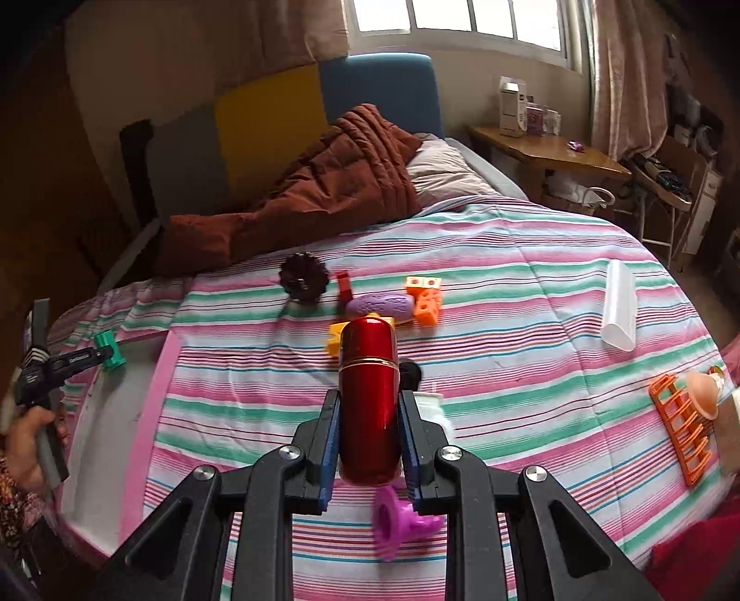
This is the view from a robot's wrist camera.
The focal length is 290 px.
Compute the depth of the rust-brown quilt near (319,194) in camera coordinates. No need to be exact.
44cm
As seen in the photo, which lies farther from the camera: the shiny red capsule-shaped container near (368,397) or the dark ridged disc near (303,277)?
the dark ridged disc
Find how much deeper pixel (190,130) is than pixel (141,391) in this image. No need to be exact.
42cm
Give the depth of the wooden side table near (550,148) relative to the camera. No need to be exact.
69cm
Which is the far one, pixel (274,184) or pixel (474,231)?
pixel (274,184)
Answer this for the image: pixel (315,314) closer to the camera than pixel (449,507)?
no
camera to pixel (521,248) distance pls
No need to be exact.
37cm
